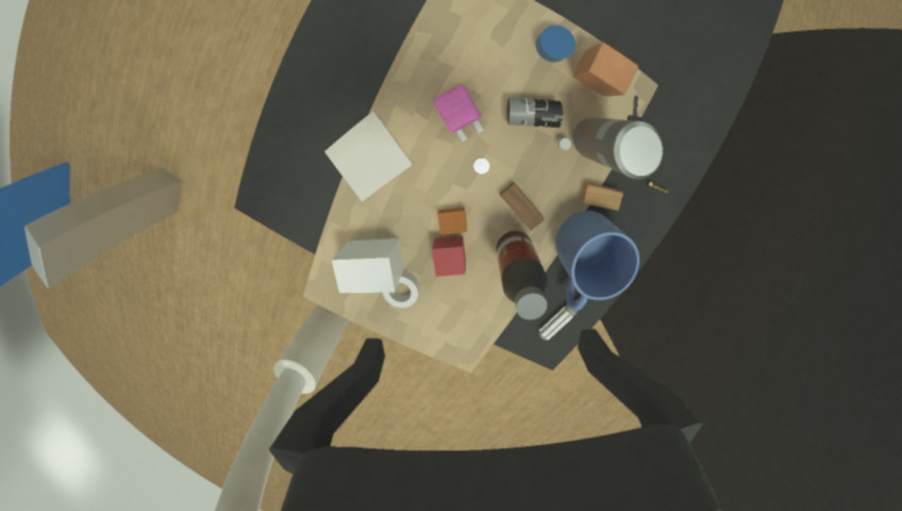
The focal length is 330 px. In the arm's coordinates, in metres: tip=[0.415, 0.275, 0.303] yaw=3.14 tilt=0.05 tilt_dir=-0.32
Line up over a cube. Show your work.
Cube: at (449, 256)
Spot straight below the gripper: (475, 194)
Error right in the picture ≈ -0.034 m
Error up in the picture ≈ -0.067 m
Picture right, in the arm's axes = (cos(yaw), sin(yaw)) = (cos(3.14), sin(3.14)) = (-1.000, 0.002)
Picture up, in the arm's axes = (-sin(yaw), cos(yaw)) = (-0.002, -1.000)
Move = error right × picture right + error up × picture up = -0.034 × (-1.000, 0.002) + (-0.067) × (-0.002, -1.000) = (0.034, 0.067) m
Target = tip + move = (0.415, 0.275) + (0.034, 0.067) = (0.449, 0.342) m
Length of the move = √(0.034² + 0.067²) = 0.075 m
Lined up before the move (within 0.02 m)? 0.075 ≥ 0.02, so no
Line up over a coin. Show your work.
Coin: at (481, 165)
Spot straight below the gripper: (475, 194)
Error right in the picture ≈ 0.008 m
Error up in the picture ≈ 0.037 m
Picture right, in the arm's axes = (cos(yaw), sin(yaw)) = (cos(3.14), sin(3.14)) = (-1.000, 0.002)
Picture up, in the arm's axes = (-sin(yaw), cos(yaw)) = (-0.002, -1.000)
Move = error right × picture right + error up × picture up = 0.008 × (-1.000, 0.002) + 0.037 × (-0.002, -1.000) = (-0.008, -0.037) m
Target = tip + move = (0.415, 0.275) + (-0.008, -0.037) = (0.407, 0.238) m
Length of the move = √((-0.008)² + (-0.037)²) = 0.038 m
Lined up before the move (within 0.02 m)? 0.038 ≥ 0.02, so no
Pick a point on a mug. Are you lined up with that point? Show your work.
Mug: at (598, 260)
Spot straight below the gripper: (475, 194)
Error right in the picture ≈ 0.173 m
Error up in the picture ≈ -0.093 m
Picture right, in the arm's axes = (cos(yaw), sin(yaw)) = (cos(3.14), sin(3.14)) = (-1.000, 0.002)
Picture up, in the arm's axes = (-sin(yaw), cos(yaw)) = (-0.002, -1.000)
Move = error right × picture right + error up × picture up = 0.173 × (-1.000, 0.002) + (-0.093) × (-0.002, -1.000) = (-0.173, 0.093) m
Target = tip + move = (0.415, 0.275) + (-0.173, 0.093) = (0.242, 0.368) m
Length of the move = √((-0.173)² + 0.093²) = 0.196 m
Lined up (within 0.02 m)? 0.196 ≥ 0.02, so no
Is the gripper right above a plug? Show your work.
Plug: at (457, 110)
Spot straight below the gripper: (475, 194)
Error right in the picture ≈ -0.017 m
Error up in the picture ≈ 0.106 m
Picture right, in the arm's axes = (cos(yaw), sin(yaw)) = (cos(3.14), sin(3.14)) = (-1.000, 0.002)
Picture up, in the arm's axes = (-sin(yaw), cos(yaw)) = (-0.002, -1.000)
Move = error right × picture right + error up × picture up = -0.017 × (-1.000, 0.002) + 0.106 × (-0.002, -1.000) = (0.017, -0.106) m
Target = tip + move = (0.415, 0.275) + (0.017, -0.106) = (0.432, 0.169) m
Length of the move = √(0.017² + (-0.106)²) = 0.107 m
Lined up (within 0.02 m)? 0.107 ≥ 0.02, so no
